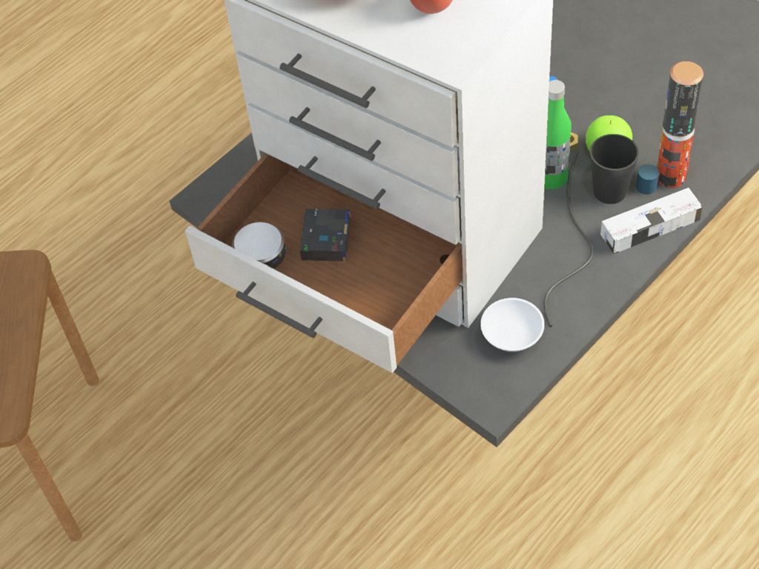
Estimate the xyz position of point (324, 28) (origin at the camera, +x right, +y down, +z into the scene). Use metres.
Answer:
(-0.077, -0.357, 1.948)

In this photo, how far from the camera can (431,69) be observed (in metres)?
1.888

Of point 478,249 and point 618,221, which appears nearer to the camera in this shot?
point 478,249

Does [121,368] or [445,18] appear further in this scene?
[121,368]

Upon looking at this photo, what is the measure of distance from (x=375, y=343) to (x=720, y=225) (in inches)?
57.07

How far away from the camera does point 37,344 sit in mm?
2659

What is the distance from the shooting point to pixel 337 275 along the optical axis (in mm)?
2253

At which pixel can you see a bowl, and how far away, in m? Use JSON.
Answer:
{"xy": [512, 324], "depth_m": 2.317}

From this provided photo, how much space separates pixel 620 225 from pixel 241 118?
1.462 metres

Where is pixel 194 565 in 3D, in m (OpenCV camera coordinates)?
(-0.379, 0.577, 2.867)

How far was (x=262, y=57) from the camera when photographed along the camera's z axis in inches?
81.29

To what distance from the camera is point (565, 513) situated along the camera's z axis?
2879 millimetres

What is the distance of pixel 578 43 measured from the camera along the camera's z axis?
2689mm

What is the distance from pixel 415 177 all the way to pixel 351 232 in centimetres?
27.0

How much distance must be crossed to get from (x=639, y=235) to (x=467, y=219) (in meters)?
0.421

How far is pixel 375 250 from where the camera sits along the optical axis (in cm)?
227.7

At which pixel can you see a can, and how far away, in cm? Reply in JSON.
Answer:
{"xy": [683, 98], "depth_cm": 227.9}

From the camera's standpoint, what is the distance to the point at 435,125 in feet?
6.351

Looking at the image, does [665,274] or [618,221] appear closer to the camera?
[618,221]
